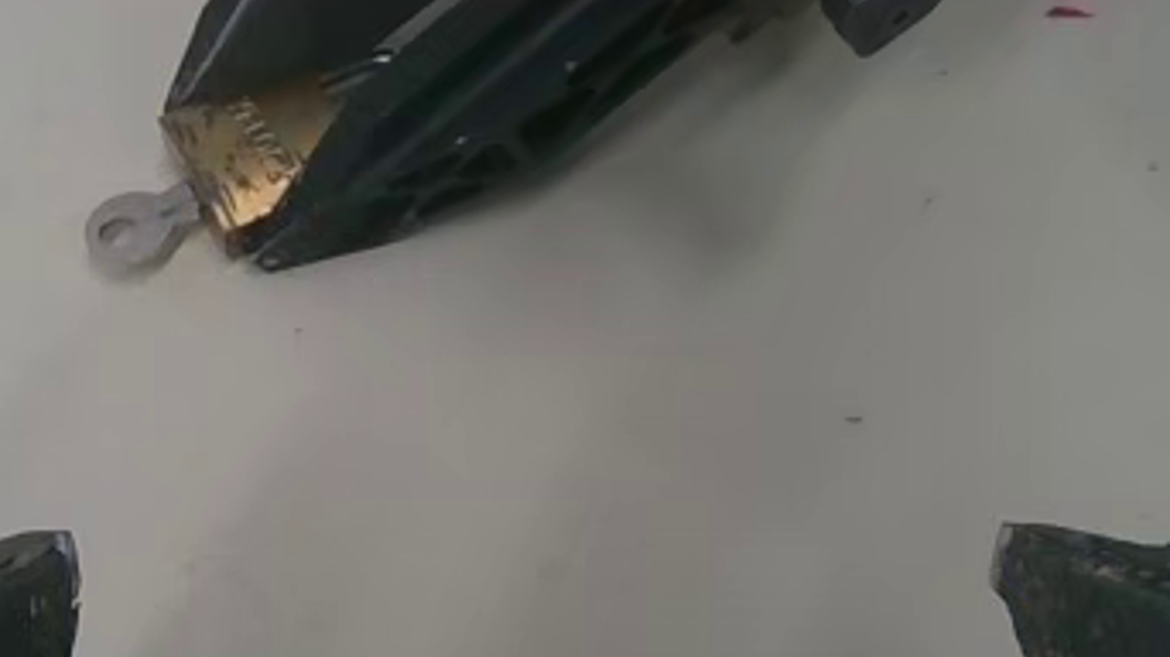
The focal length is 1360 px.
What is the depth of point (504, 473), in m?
0.17
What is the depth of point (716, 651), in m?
0.16
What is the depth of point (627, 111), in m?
0.20
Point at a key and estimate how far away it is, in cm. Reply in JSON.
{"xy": [141, 227], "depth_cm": 19.9}
